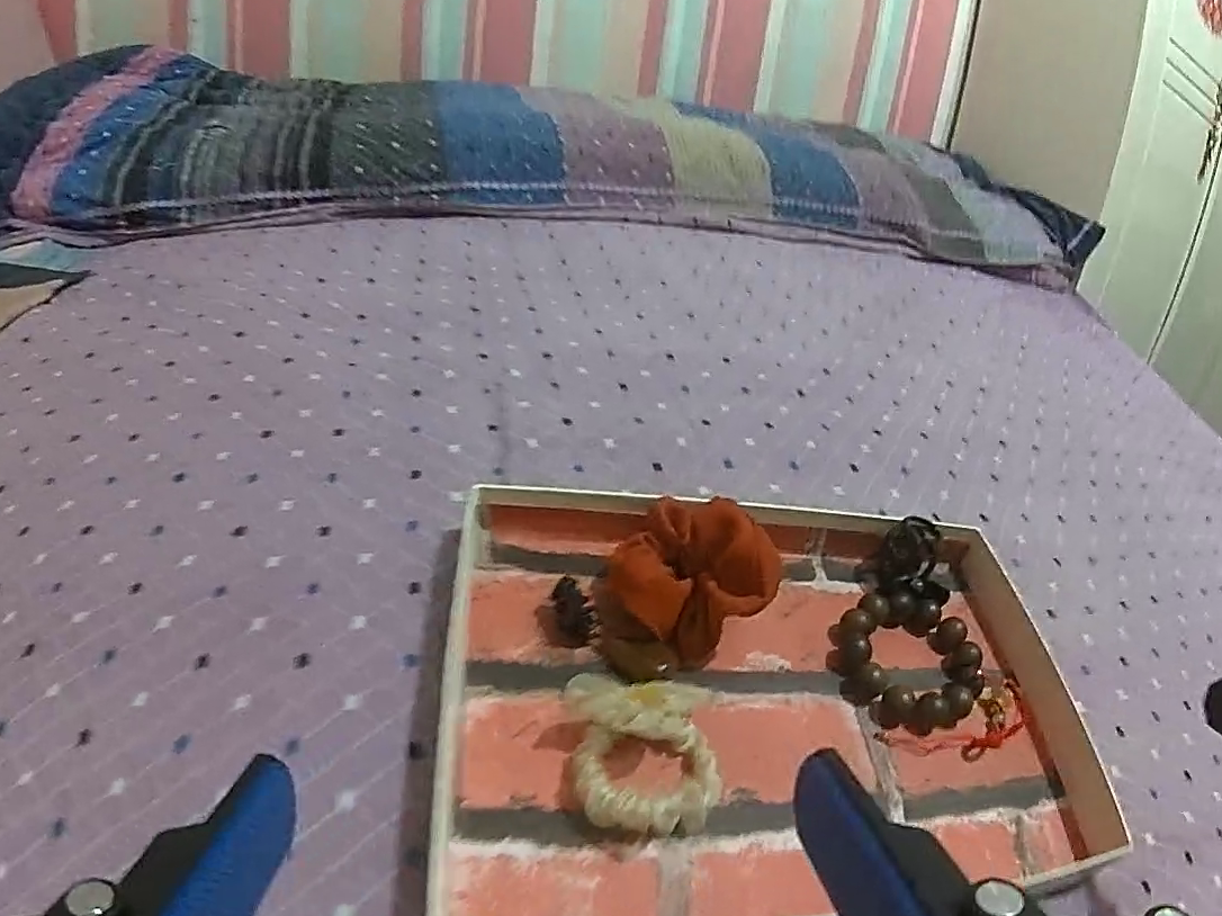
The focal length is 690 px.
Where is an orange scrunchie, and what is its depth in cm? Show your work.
Pixel: (698, 567)
Edges: (645, 626), (748, 514)
Apparent span = sqrt((748 - 645)^2 + (626 - 514)^2) = 152 px
True span: about 7.2 cm
Distance from the camera = focal length * true span / apparent span = 690 * 7.2 / 152 = 32.7 cm
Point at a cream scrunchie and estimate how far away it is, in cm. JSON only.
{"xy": [654, 709], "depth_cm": 28.8}
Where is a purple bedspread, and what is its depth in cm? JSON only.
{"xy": [154, 547], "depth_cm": 37.0}
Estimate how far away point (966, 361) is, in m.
0.686
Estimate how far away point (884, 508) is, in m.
0.455
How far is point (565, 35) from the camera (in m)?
1.206
